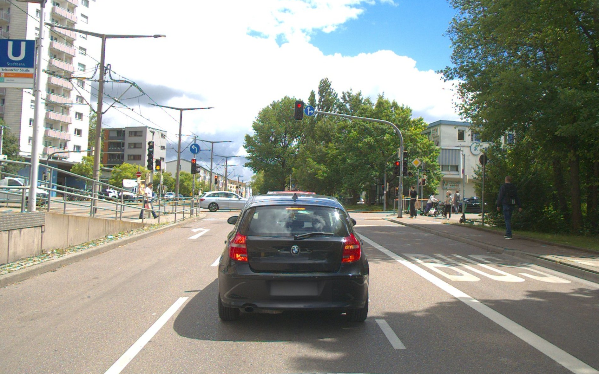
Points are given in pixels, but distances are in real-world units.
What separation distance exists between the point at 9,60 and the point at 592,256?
13.0 m

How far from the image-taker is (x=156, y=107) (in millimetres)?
52468

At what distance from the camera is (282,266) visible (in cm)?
524

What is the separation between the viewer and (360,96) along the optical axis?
71636 mm

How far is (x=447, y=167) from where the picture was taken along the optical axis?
62497 millimetres

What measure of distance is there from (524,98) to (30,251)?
12.6m

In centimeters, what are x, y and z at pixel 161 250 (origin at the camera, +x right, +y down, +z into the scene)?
(-332, 146, 1235)

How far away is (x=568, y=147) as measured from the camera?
19.9 m

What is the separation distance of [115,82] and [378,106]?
36.3m

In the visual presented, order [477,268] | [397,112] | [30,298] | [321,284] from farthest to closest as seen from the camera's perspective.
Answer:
[397,112]
[477,268]
[30,298]
[321,284]

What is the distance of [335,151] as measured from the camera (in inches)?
2619

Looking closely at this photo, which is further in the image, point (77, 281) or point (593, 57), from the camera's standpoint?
point (593, 57)

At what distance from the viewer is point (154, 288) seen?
768 centimetres

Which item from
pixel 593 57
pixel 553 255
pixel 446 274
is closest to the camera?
pixel 446 274

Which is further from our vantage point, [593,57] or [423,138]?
[423,138]

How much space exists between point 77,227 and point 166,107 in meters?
42.8

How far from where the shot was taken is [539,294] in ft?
25.2

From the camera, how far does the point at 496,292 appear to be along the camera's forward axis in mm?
7810

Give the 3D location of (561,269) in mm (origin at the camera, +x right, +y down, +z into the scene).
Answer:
(5347, 1601, 10440)

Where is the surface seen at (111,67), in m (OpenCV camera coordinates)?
(-10.59, -6.41, 28.87)

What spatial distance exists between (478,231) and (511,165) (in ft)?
16.1

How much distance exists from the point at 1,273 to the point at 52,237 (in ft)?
7.94
